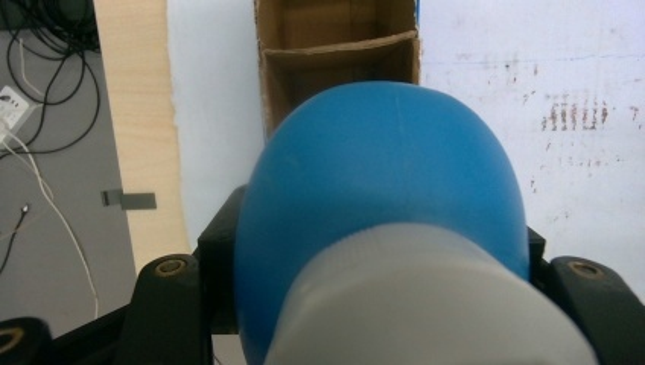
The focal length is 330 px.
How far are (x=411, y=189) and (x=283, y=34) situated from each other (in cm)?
31.5

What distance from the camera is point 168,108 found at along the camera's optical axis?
1.272 ft

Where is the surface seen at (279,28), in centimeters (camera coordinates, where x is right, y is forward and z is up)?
(-4.1, 30.8, 14.5)

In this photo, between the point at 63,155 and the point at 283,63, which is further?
the point at 63,155

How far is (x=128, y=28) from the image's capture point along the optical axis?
0.372 m

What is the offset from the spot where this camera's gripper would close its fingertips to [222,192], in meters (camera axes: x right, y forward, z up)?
(-0.130, 0.285, -0.003)

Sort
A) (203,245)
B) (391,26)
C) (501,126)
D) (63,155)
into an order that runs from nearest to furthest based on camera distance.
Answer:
(203,245) < (391,26) < (501,126) < (63,155)

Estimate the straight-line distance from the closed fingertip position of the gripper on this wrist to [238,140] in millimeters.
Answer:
299

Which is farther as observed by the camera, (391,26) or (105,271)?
(105,271)

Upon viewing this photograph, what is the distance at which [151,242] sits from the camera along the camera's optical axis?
428mm

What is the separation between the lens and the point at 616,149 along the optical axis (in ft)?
1.231

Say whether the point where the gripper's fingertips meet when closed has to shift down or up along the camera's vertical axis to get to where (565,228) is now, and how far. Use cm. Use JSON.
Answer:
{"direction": "down", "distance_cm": 4.7}

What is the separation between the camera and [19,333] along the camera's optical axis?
6.4 cm

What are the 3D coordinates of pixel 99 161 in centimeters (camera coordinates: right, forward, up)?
(-71.4, 105.0, 6.8)

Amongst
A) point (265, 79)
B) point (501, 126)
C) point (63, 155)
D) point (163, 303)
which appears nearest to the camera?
point (163, 303)

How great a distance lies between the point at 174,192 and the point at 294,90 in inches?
7.78

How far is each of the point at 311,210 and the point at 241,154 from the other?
32.6cm

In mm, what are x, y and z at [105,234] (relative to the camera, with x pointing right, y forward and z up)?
(-726, 1098, -173)

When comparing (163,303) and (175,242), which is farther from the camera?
(175,242)

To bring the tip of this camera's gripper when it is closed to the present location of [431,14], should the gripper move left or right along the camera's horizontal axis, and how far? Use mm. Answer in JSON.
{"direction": "right", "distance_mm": 107}

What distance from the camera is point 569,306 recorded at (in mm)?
69

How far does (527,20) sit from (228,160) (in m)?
0.364

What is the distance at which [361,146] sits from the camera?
0.084 metres

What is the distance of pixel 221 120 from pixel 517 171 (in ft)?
1.147

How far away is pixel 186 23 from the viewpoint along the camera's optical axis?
362mm

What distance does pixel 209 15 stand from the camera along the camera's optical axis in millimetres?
360

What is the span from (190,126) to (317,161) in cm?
34.4
